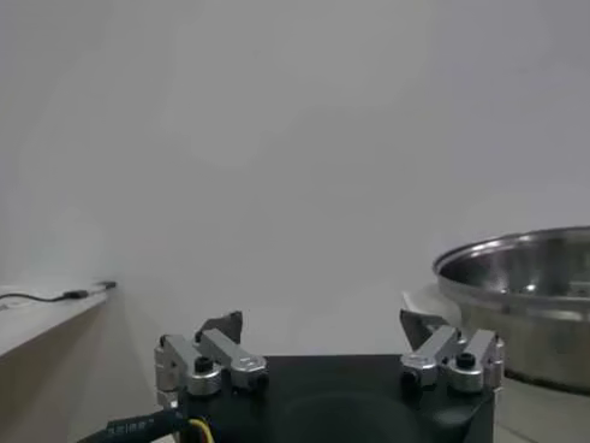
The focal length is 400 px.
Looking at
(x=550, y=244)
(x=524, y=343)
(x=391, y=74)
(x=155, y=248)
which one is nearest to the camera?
(x=524, y=343)

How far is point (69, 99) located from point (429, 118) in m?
0.628

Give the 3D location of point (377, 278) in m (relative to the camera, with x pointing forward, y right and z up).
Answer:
(0.697, 0.147, -0.101)

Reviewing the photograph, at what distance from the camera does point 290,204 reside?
693mm

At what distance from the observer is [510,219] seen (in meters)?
0.676

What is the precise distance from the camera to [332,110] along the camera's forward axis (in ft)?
2.216

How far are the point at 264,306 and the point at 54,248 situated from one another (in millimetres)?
398

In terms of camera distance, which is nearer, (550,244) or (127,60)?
(550,244)

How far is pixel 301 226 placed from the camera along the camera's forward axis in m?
0.696

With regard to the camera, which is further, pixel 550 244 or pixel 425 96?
pixel 425 96

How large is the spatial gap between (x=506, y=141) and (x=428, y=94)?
0.511 ft

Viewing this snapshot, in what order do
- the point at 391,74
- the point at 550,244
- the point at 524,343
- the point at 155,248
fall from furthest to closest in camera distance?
the point at 155,248
the point at 391,74
the point at 550,244
the point at 524,343

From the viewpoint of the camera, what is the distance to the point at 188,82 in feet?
2.245

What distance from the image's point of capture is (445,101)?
0.664m

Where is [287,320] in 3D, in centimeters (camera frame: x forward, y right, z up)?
(71.1, -1.3, -17.8)

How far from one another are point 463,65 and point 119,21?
590mm

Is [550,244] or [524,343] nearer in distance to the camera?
[524,343]

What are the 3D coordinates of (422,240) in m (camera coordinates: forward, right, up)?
(0.687, 0.223, -0.033)

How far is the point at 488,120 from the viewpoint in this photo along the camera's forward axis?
663 mm

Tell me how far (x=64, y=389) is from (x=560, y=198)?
37.98 inches

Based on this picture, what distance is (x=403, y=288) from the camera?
0.696 metres

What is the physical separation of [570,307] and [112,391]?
2.481 ft

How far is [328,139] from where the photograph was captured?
68.0 centimetres
